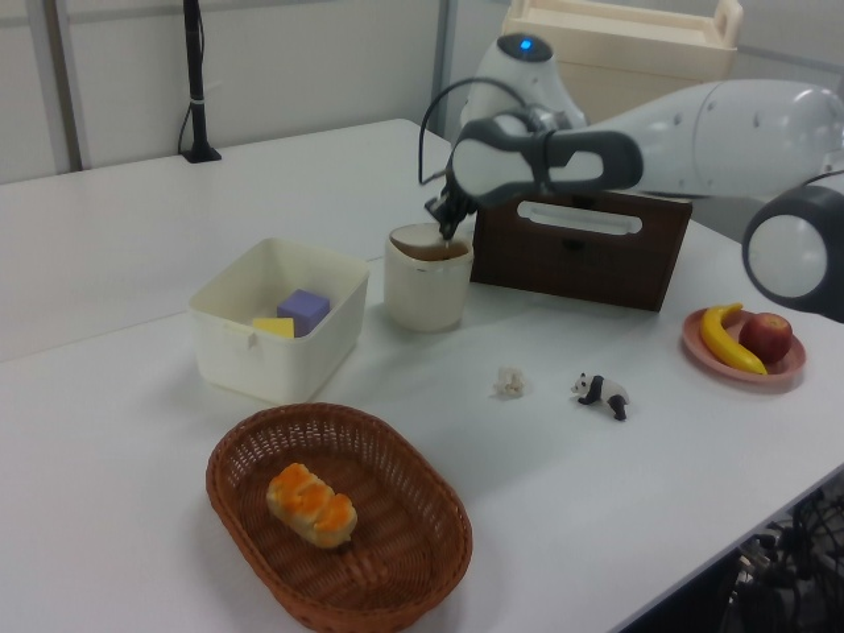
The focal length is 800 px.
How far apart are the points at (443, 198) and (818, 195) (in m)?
0.59
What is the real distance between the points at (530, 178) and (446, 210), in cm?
34.0
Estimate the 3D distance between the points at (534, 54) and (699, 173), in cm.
28.1
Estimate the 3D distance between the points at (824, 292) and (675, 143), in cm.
20.9
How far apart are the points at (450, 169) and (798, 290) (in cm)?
56.9
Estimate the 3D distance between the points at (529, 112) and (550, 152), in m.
0.12
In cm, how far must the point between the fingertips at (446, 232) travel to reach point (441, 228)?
2.3
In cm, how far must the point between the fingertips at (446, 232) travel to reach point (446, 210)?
5.5
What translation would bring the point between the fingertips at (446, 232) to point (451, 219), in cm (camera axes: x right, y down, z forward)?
0.6, -1.4, -5.4
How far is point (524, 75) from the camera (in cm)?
94.4
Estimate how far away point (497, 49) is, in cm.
94.9
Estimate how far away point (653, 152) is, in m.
0.77
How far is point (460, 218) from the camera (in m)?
1.21
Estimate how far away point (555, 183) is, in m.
0.85
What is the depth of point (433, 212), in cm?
114.1
